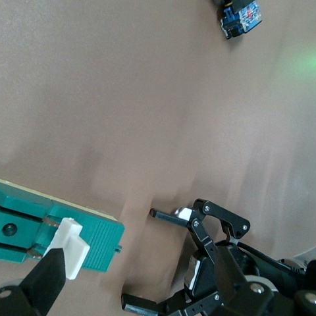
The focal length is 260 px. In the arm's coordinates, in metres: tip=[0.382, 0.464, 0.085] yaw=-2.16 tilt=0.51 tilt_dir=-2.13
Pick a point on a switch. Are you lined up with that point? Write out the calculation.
Switch: pixel (18, 224)
Where the gripper would land: (108, 223)
Offset right in the image ≈ -0.067 m
Offset up in the image ≈ 0.018 m
Image right, in the arm's axes = (cos(yaw), sin(yaw)) = (cos(-2.16), sin(-2.16)) = (-0.556, -0.831)
Image up, in the arm's axes = (-sin(yaw), cos(yaw)) = (0.831, -0.556)
Move = offset right × image right + offset up × image up = -0.067 × (-0.556, -0.831) + 0.018 × (0.831, -0.556) = (0.052, 0.046) m
New position = tip + move = (0.382, 0.464) + (0.052, 0.046) = (0.434, 0.510) m
Length of the move = √(0.052² + 0.046²) = 0.069 m
Lined up (within 0.02 m)? 0.069 ≥ 0.02, so no
